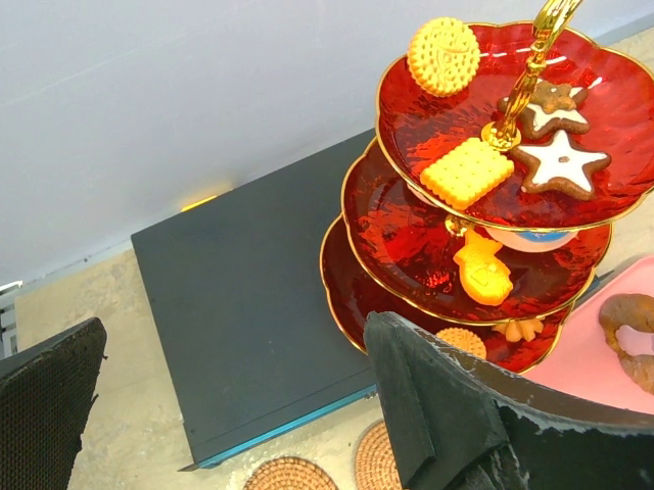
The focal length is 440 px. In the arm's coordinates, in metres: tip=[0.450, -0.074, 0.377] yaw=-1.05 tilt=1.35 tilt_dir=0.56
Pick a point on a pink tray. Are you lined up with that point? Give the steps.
Pink tray: at (581, 372)
Spot straight below the gripper: (318, 441)
Error right in the picture ≈ 0.270 m
Error up in the picture ≈ 0.056 m
Picture right, in the arm's axes = (cos(yaw), sin(yaw)) = (cos(-1.05), sin(-1.05)) = (0.498, -0.867)
Picture up, in the arm's axes = (-sin(yaw), cos(yaw)) = (0.867, 0.498)
Move = error right × picture right + error up × picture up = 0.270 × (0.498, -0.867) + 0.056 × (0.867, 0.498) = (0.183, -0.206) m
Target = tip + move = (0.450, -0.074) + (0.183, -0.206) = (0.633, -0.280) m
Distance to move = √(0.183² + (-0.206)²) = 0.276 m
Lined up (within 0.02 m)? 0.276 ≥ 0.02, so no
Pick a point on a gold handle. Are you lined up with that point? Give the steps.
Gold handle: at (501, 133)
Spot straight below the gripper: (318, 441)
Error right in the picture ≈ 0.139 m
Error up in the picture ≈ 0.137 m
Picture right, in the arm's axes = (cos(yaw), sin(yaw)) = (cos(-1.05), sin(-1.05)) = (0.498, -0.867)
Picture up, in the arm's axes = (-sin(yaw), cos(yaw)) = (0.867, 0.498)
Move = error right × picture right + error up × picture up = 0.139 × (0.498, -0.867) + 0.137 × (0.867, 0.498) = (0.188, -0.052) m
Target = tip + move = (0.450, -0.074) + (0.188, -0.052) = (0.638, -0.126) m
Distance to move = √(0.188² + (-0.052)²) = 0.195 m
Lined up (within 0.02 m)? 0.195 ≥ 0.02, so no
